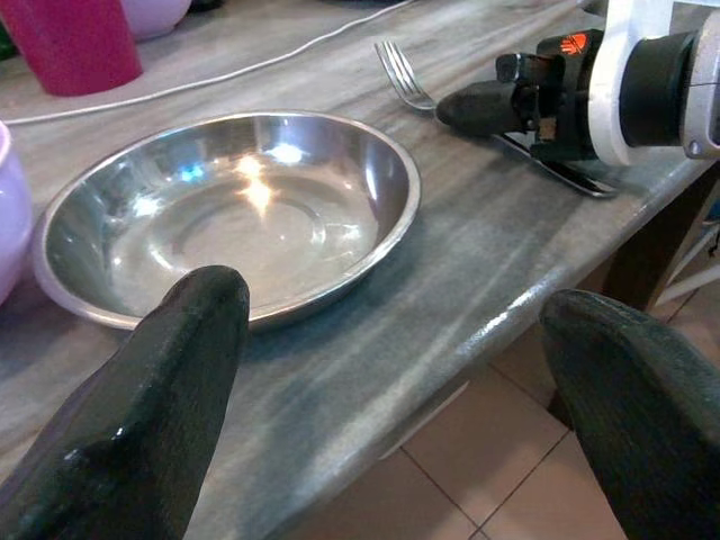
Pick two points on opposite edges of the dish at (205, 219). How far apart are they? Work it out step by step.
Real size ≈ 15.1 cm
Edges: (43, 223), (416, 216)
Size in pixels = √((416 - 43)² + (223 - 216)²) = 373 px
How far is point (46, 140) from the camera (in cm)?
32.3
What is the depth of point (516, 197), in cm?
23.6
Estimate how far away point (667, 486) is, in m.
0.063
